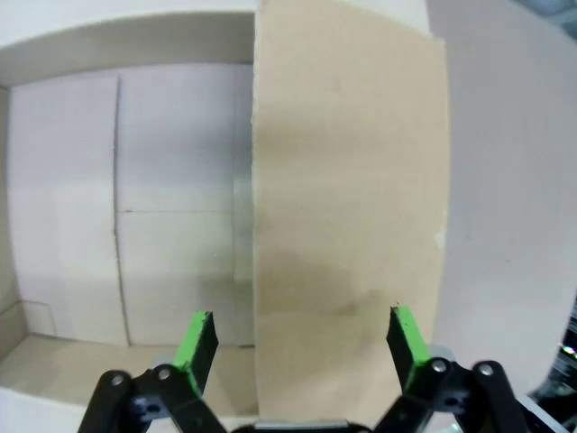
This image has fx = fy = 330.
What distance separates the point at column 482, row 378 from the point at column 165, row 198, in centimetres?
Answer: Approximately 24.4 centimetres.
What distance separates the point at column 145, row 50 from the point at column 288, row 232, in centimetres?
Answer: Approximately 17.1 centimetres.
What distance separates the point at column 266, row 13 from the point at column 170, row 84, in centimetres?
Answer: Approximately 14.9 centimetres.
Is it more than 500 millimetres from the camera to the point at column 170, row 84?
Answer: No.
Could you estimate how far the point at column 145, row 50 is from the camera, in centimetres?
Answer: Approximately 19.2 centimetres.
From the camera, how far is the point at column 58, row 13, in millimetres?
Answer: Approximately 128 millimetres.
